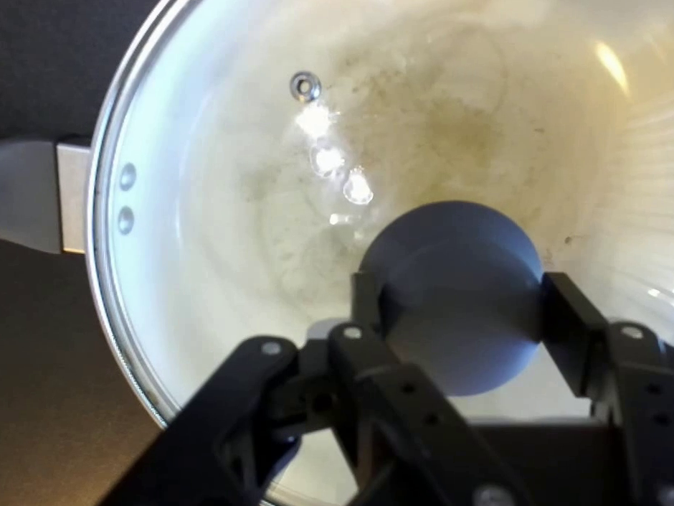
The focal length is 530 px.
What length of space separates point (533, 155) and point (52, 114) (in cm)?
23.5

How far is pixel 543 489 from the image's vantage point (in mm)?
80

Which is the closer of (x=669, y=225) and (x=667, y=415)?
(x=667, y=415)

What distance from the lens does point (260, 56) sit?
22.9 centimetres

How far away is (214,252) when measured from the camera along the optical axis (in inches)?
10.26

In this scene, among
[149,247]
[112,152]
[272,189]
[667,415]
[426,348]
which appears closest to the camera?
[667,415]

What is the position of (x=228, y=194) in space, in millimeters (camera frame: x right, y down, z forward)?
(-52, -28, 256)

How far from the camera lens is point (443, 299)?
0.514 ft

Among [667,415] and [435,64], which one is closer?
[667,415]

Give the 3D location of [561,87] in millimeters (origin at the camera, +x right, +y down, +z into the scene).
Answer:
(105, -78, 242)

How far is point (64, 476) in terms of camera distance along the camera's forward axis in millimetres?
325

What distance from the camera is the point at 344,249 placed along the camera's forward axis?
0.888ft

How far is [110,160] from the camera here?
7.78 inches

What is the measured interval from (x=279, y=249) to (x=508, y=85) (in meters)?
0.137

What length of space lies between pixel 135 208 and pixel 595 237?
217mm

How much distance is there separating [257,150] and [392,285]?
123 mm

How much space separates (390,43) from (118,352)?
0.579ft

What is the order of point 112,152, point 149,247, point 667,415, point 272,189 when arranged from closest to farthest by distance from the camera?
point 667,415, point 112,152, point 149,247, point 272,189

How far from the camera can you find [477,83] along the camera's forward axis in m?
0.244

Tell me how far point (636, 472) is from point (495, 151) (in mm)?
202

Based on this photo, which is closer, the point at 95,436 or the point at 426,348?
the point at 426,348

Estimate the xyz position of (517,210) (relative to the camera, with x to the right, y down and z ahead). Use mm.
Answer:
(92, -22, 263)

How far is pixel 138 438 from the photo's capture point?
1.035ft
